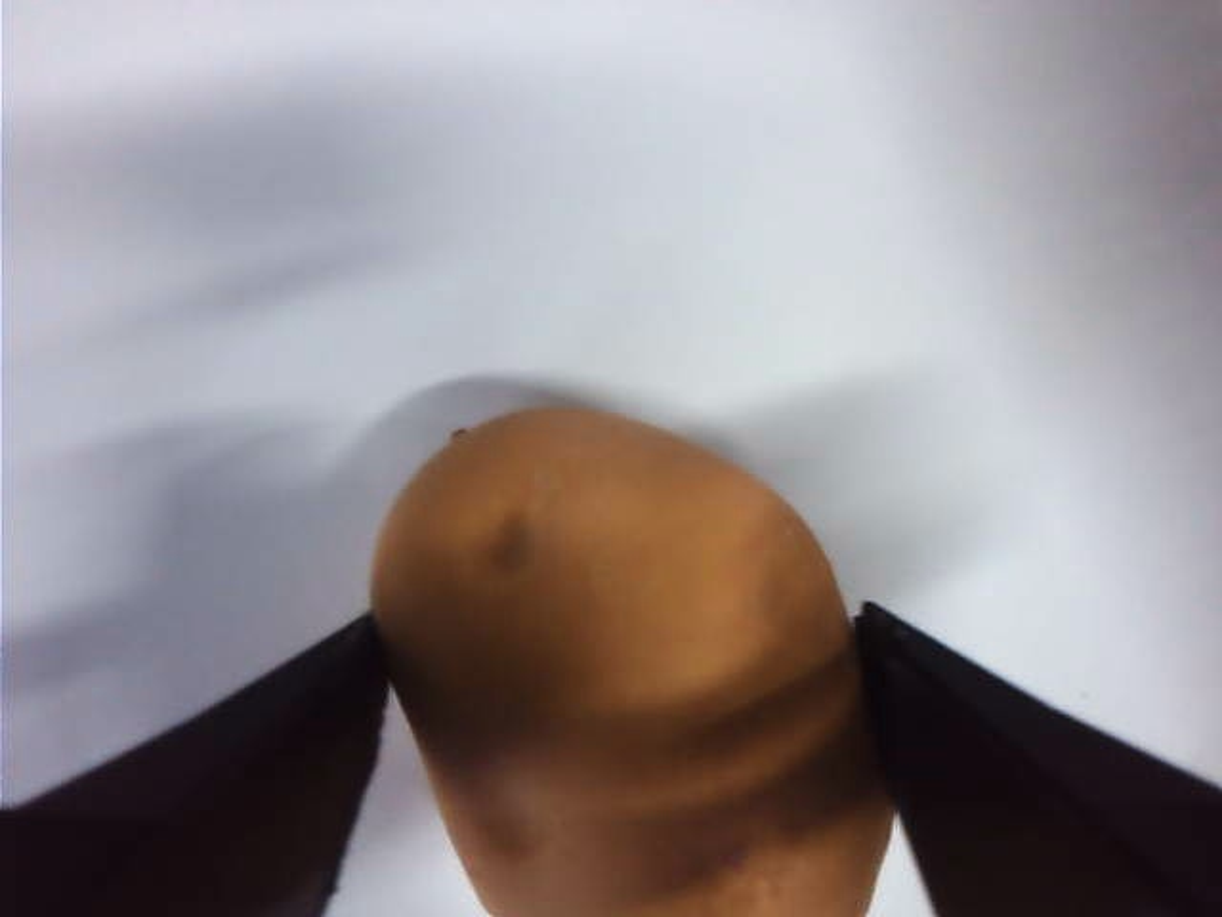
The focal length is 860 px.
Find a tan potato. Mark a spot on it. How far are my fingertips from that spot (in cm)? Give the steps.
Where the fingertips would meet: pixel (625, 634), depth ≈ 13.3 cm
Tan potato: pixel (613, 621), depth ≈ 10.6 cm
Forward = object depth - fingertip depth = 10.6 - 13.3 = -2.7 cm
Right of the fingertips ≈ -0.1 cm
Down from the fingertips ≈ -0.7 cm
Total distance = √(forward² + right² + down²) = √((-2.7)² + (-0.1)² + (-0.7)²) = 2.8 cm
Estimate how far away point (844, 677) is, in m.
0.118
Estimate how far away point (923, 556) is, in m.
0.183
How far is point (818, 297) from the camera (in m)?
0.183
